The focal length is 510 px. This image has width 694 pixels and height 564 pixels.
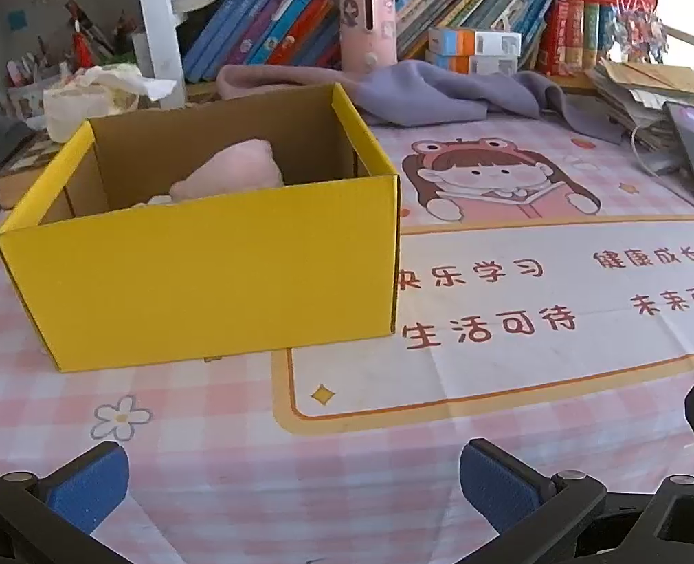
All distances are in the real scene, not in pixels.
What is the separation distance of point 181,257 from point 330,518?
180mm

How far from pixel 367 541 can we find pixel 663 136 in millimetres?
657

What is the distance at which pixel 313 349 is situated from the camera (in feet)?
1.101

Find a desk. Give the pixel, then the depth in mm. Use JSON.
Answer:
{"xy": [226, 465], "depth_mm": 266}

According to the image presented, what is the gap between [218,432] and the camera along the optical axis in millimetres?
281

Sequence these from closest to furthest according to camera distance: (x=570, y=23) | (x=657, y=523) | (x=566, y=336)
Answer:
(x=657, y=523), (x=566, y=336), (x=570, y=23)

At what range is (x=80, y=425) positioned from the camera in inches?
11.04

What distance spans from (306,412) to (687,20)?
3.598ft

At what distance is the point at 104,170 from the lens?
44.0cm

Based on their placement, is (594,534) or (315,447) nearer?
(594,534)

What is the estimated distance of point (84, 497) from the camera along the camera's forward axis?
9.7cm

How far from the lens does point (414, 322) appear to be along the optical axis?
0.356m

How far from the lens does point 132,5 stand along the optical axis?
82.6cm

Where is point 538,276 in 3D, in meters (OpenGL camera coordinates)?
(0.157, 0.007, -0.401)

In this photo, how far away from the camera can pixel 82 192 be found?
0.385 meters

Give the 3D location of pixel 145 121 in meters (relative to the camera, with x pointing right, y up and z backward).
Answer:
(-0.180, 0.149, -0.426)

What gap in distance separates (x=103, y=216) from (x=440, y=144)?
0.467 meters

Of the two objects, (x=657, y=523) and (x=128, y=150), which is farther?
(x=128, y=150)

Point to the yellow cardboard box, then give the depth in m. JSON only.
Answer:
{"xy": [212, 280], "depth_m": 0.292}
